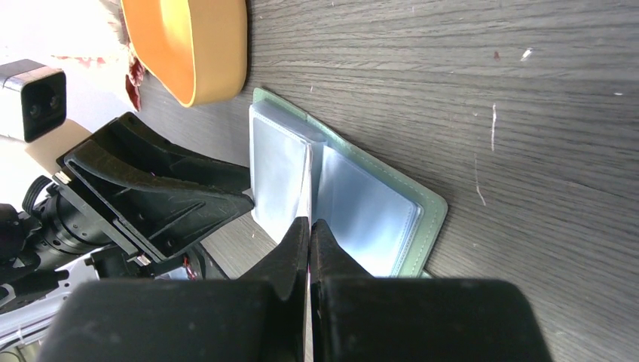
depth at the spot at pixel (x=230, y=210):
9.7 inches
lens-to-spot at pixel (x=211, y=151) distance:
14.1 inches
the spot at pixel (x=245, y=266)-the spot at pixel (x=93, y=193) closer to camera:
the spot at pixel (x=93, y=193)
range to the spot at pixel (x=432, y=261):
6.0 inches
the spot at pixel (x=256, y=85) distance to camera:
9.4 inches
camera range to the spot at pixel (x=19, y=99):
7.6 inches
